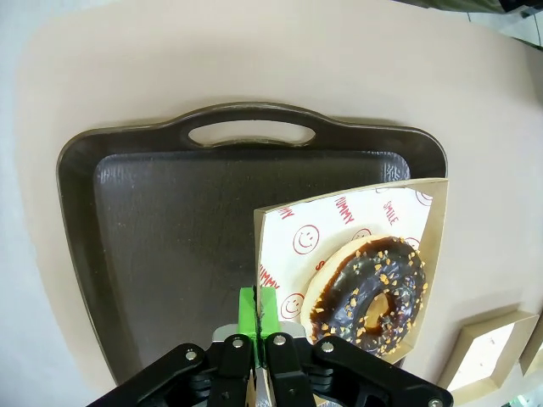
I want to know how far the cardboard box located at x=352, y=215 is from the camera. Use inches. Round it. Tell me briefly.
In this image, the depth of the cardboard box located at x=352, y=215 is roughly 7 in.
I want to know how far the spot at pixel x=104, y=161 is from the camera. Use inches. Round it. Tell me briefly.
In this image, the depth of the spot at pixel x=104, y=161 is roughly 8 in.
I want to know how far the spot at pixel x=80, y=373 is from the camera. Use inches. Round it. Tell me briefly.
In this image, the depth of the spot at pixel x=80, y=373 is roughly 11 in.
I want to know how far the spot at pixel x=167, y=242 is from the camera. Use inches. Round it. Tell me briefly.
In this image, the depth of the spot at pixel x=167, y=242 is roughly 9 in.
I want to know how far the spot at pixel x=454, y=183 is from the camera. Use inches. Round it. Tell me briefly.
In this image, the depth of the spot at pixel x=454, y=183 is roughly 9 in.
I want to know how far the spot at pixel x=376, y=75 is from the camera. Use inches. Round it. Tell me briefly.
In this image, the depth of the spot at pixel x=376, y=75 is roughly 8 in.
